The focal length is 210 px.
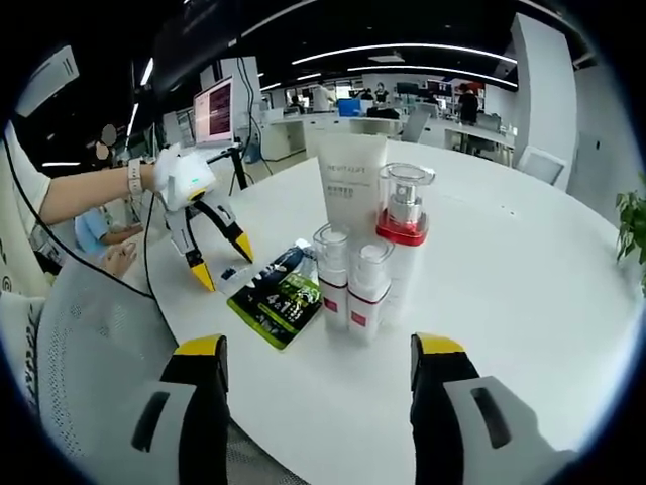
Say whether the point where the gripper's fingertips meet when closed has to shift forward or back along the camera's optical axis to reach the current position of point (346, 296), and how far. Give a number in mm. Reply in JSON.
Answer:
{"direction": "forward", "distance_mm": 48}

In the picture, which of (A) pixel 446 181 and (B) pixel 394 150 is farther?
(B) pixel 394 150

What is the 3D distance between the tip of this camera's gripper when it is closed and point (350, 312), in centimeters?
5.2

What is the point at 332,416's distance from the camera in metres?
0.144

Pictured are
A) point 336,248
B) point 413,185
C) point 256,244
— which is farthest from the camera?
point 256,244

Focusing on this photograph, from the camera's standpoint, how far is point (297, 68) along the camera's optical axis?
4.017 m

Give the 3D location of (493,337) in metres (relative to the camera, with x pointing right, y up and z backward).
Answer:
(0.200, -0.109, -0.168)

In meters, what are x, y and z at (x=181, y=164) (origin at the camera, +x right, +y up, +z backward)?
(-0.161, 0.092, -0.198)

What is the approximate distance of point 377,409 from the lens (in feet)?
0.472

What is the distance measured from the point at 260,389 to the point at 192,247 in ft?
0.661

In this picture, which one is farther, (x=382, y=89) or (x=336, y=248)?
(x=382, y=89)

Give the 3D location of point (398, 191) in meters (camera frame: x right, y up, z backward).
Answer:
(0.053, 0.035, -0.136)

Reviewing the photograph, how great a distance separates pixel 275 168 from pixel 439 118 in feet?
8.844

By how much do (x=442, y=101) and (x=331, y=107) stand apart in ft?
7.814

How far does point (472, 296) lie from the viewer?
220 mm

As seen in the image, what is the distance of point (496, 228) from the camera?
0.321 metres

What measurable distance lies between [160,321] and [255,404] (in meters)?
0.202

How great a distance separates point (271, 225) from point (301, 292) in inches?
7.56

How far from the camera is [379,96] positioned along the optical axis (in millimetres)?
4312

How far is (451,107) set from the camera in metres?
3.132

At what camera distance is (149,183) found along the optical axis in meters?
0.235

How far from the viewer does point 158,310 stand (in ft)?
0.863

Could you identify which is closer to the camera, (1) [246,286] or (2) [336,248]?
(2) [336,248]

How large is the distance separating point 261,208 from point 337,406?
16.82 inches

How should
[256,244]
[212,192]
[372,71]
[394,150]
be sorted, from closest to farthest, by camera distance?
[212,192] < [256,244] < [394,150] < [372,71]

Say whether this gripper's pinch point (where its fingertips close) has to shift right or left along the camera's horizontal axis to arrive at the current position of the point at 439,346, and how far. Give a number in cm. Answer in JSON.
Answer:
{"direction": "right", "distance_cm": 4.8}

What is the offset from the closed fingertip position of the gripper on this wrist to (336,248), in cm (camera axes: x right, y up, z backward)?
(0.1, 5.2, -2.5)
